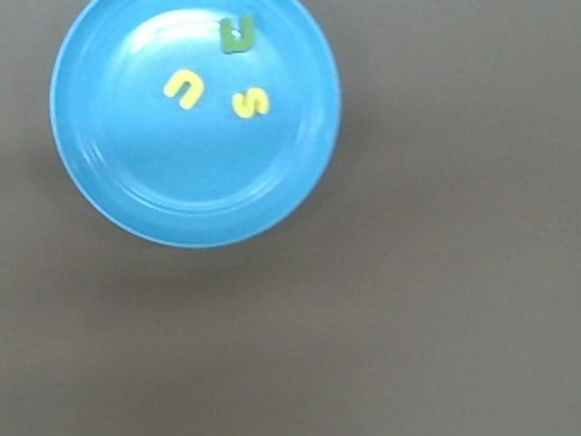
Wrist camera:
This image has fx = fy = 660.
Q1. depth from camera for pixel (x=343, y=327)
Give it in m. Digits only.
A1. 0.538

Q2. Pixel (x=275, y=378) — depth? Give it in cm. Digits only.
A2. 54.3

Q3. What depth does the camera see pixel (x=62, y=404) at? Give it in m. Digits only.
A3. 0.521

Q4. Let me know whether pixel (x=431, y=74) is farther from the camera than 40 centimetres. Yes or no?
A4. yes

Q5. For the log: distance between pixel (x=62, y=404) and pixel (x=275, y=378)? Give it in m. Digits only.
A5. 0.176

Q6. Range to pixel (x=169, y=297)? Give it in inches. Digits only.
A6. 20.0

